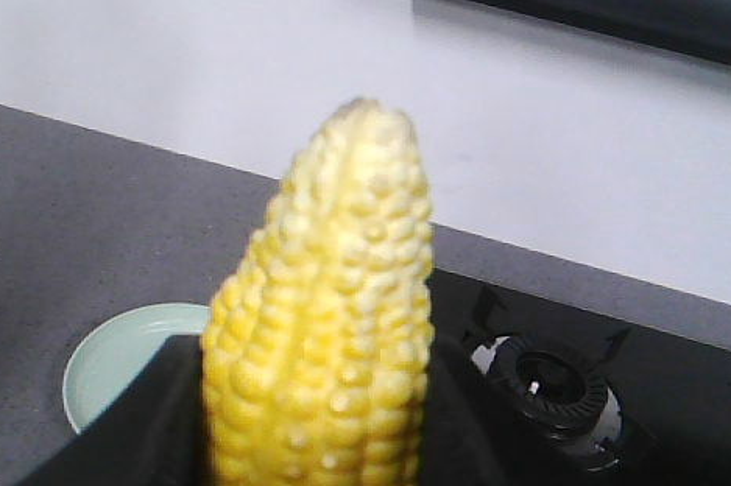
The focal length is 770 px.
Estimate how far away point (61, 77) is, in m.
1.011
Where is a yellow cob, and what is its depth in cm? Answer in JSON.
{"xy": [318, 334], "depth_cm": 10.5}
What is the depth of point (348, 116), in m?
0.114
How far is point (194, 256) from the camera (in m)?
0.858
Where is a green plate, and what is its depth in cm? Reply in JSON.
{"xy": [114, 352], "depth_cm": 70.6}
